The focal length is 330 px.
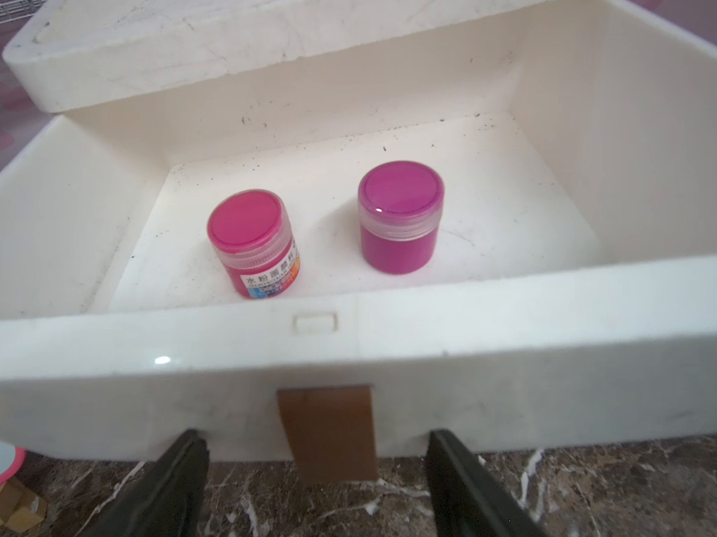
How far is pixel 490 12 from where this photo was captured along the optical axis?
12.6 cm

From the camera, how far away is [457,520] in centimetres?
8.7

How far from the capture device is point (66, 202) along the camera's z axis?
0.126 m

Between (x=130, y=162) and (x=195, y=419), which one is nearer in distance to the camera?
(x=195, y=419)

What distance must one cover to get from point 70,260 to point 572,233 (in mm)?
220

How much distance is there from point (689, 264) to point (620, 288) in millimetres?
14

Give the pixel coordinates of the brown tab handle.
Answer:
(326,425)

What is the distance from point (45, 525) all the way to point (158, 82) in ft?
1.039

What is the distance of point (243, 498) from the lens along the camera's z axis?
232 mm

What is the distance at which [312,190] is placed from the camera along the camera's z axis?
18.1 centimetres

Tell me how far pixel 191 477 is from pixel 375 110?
0.187 m

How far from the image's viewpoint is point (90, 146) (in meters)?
0.138

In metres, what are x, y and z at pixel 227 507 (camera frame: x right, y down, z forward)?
(-0.096, 0.162, 0.228)

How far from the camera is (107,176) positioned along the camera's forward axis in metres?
0.148

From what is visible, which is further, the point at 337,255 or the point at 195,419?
the point at 337,255

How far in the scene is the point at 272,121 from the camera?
0.621ft

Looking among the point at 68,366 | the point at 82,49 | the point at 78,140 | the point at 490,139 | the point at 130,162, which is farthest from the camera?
the point at 490,139

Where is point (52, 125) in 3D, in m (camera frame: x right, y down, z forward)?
(-0.131, -0.058, 0.121)
